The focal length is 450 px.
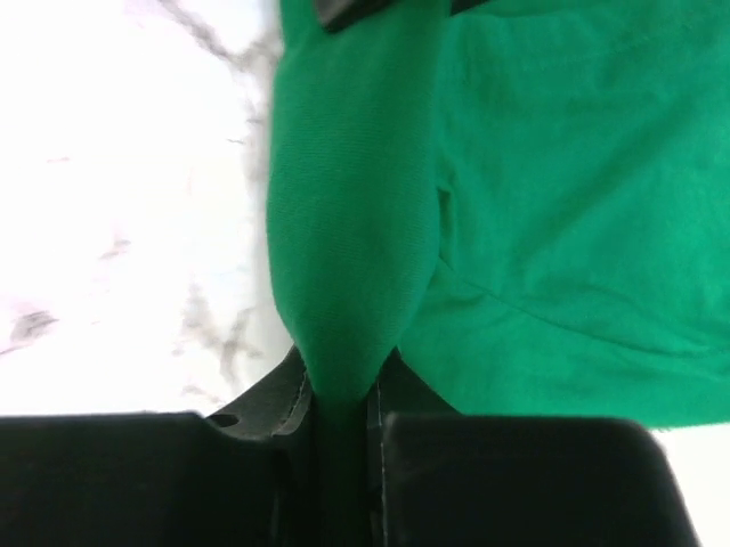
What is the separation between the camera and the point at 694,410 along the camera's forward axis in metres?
0.210

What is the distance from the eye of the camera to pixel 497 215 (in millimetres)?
181

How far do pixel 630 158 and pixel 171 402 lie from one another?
209 mm

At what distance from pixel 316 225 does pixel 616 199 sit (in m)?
0.144

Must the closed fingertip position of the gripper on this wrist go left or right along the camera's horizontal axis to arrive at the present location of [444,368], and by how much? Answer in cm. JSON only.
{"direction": "right", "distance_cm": 3.8}

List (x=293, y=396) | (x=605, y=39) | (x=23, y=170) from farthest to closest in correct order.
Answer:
(x=605, y=39) > (x=23, y=170) > (x=293, y=396)

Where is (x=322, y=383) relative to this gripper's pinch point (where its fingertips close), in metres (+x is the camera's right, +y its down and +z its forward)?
(-0.004, 0.003, -0.054)

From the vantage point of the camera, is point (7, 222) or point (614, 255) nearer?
point (7, 222)

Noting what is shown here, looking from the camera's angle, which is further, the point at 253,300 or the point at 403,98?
the point at 253,300

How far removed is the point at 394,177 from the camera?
9.7cm

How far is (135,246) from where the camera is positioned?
0.530 ft

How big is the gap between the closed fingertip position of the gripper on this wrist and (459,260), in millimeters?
58

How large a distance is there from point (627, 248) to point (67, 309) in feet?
0.730

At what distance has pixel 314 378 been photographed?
0.315ft

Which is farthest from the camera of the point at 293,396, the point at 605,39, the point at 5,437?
the point at 605,39

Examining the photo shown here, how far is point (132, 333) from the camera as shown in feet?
0.548

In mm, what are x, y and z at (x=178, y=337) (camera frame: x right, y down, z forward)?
(-73, 24, 171)

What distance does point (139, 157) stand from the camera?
0.513 ft

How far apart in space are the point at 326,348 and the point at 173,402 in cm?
10.8

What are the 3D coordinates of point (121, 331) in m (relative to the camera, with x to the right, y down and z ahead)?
(-0.092, 0.021, 0.166)

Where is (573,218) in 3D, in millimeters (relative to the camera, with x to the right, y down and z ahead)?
(84, -24, 183)

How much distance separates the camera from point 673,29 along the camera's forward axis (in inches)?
6.80

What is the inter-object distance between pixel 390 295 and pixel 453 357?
0.328 ft

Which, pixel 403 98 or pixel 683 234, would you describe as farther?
pixel 683 234

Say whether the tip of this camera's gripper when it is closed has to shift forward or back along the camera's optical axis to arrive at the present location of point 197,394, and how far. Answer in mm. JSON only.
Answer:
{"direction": "forward", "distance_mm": 27}

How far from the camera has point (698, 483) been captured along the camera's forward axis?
0.240 metres

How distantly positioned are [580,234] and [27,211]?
208mm
